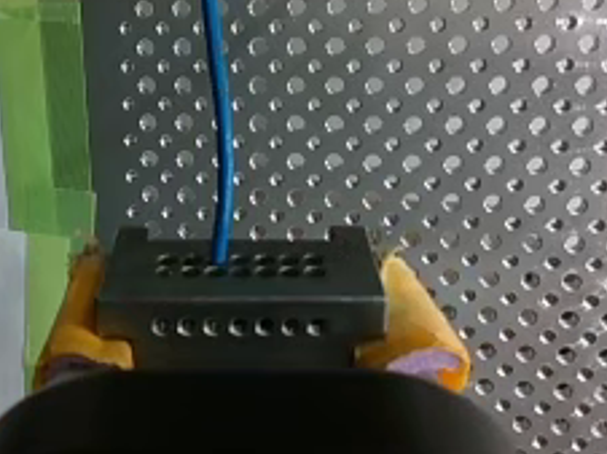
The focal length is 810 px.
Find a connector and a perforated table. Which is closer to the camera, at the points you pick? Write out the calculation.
Connector: at (240, 296), depth ≈ 11.6 cm
Perforated table: at (597, 165), depth ≈ 40.0 cm
Comparison: 11.6 < 40.0
Closer: connector
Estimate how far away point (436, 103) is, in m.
0.411
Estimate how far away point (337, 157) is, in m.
0.424
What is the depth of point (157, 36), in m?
0.424
